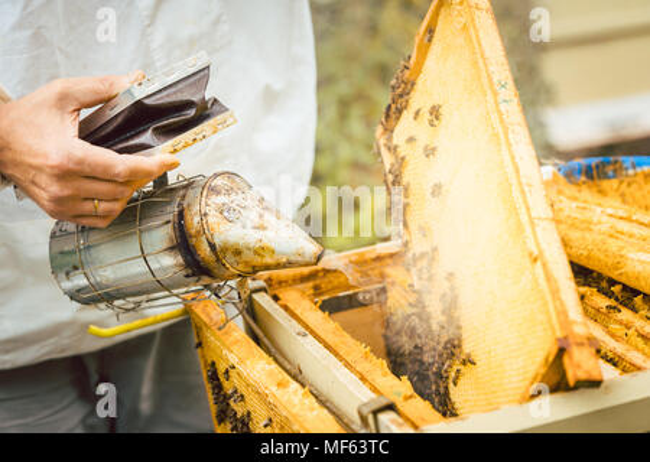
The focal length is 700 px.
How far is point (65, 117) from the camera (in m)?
0.593
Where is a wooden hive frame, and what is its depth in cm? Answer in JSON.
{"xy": [250, 381], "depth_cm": 59.6}
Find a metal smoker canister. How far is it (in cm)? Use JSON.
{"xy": [176, 243], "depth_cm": 59.0}
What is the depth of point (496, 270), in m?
0.586
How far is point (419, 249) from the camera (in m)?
0.702
